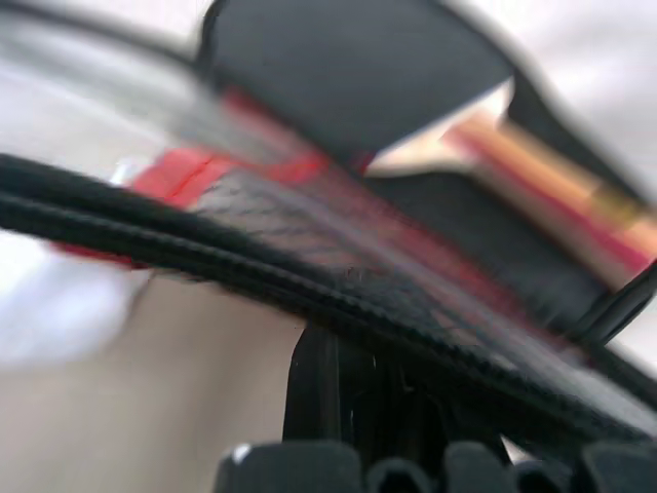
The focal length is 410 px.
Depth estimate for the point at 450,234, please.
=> Maybe 17.6 centimetres.
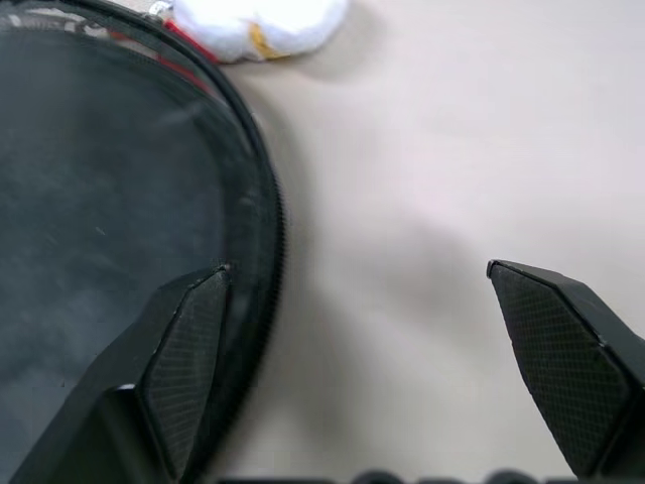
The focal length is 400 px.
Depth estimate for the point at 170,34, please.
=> Maybe 15.5 centimetres.
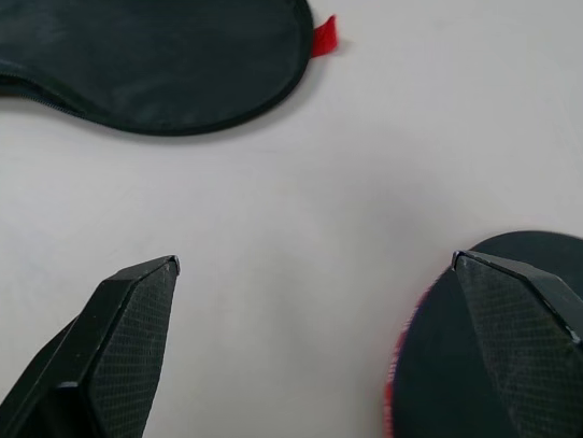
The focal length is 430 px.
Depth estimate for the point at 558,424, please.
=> Maybe 6.7 centimetres.
